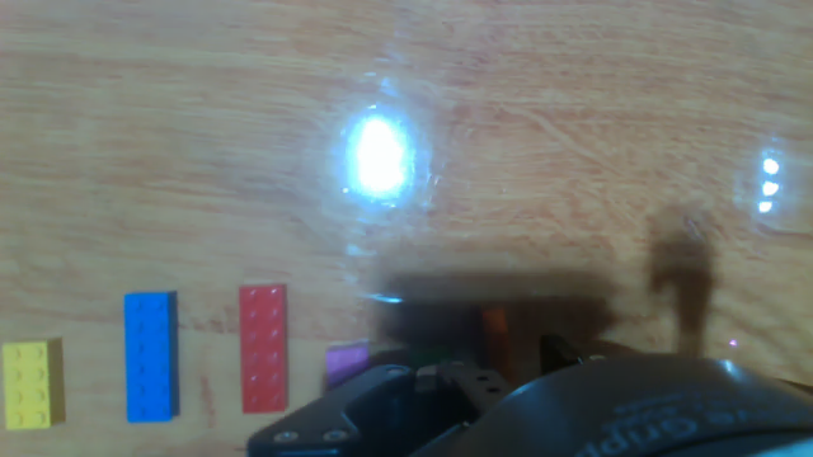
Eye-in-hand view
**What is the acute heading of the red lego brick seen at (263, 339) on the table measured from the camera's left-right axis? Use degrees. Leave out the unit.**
90

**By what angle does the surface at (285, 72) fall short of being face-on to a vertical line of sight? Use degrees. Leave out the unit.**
0

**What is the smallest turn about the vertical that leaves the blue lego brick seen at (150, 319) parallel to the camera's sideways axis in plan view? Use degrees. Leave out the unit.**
89

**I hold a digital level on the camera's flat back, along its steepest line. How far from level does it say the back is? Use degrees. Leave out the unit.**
2

